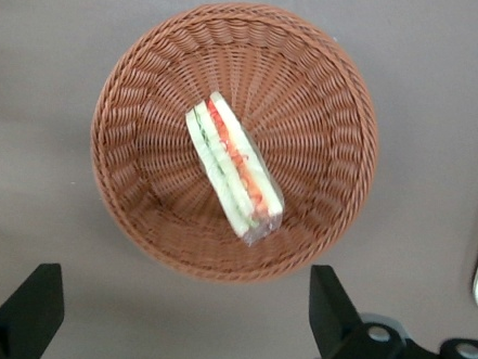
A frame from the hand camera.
For the TCP to reach the round reddish-brown wicker basket at (294, 89), what translation is needed in the TCP frame? In metres, please.
Answer:
right: 0.094, up: 0.052, forward: 0.311
